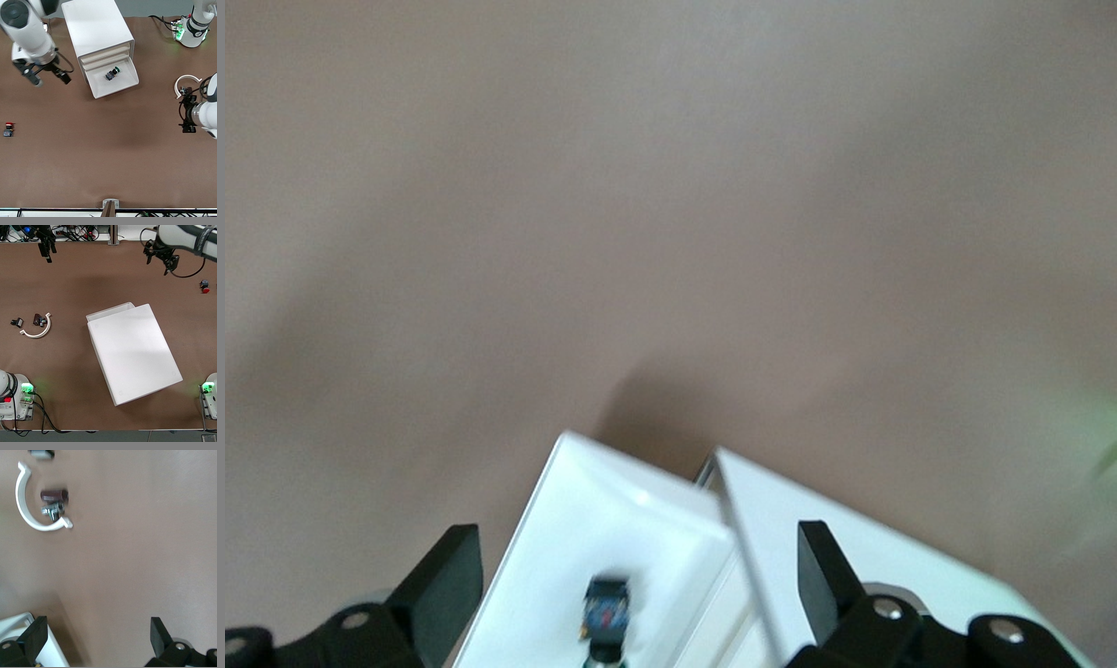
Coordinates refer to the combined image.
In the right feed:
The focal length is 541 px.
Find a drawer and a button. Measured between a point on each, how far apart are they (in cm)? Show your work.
Drawer: pixel (645, 508), depth ≈ 44.1 cm
Button: pixel (604, 610), depth ≈ 42.8 cm
Gap across the image ≈ 8.4 cm
Depth gap = 44.1 − 42.8 = 1.3 cm
Distance = √(gap across the image² + depth gap²) = √(8.4² + 1.3²) = 8.5 cm
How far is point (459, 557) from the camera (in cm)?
13.5
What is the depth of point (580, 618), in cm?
45.8
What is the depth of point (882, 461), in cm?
53.2
